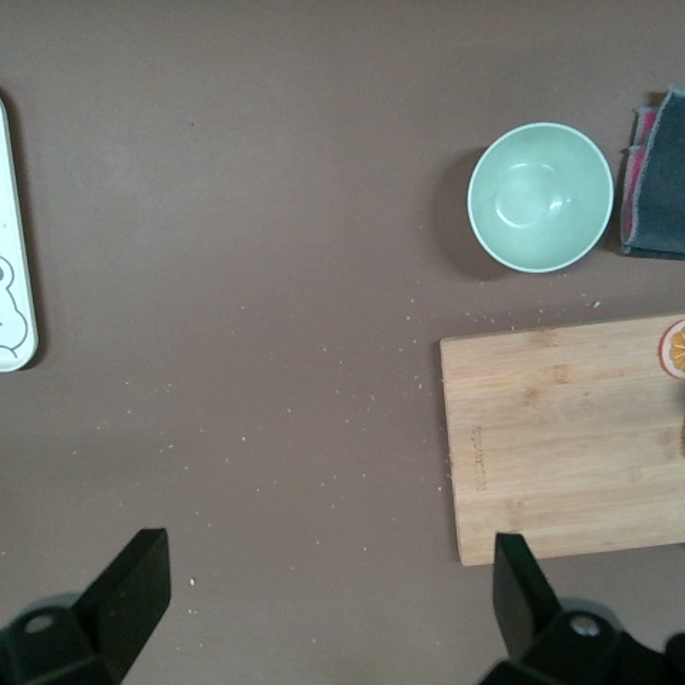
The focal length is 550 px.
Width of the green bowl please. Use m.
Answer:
0.116 m
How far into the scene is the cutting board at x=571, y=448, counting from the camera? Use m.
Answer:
0.536 m
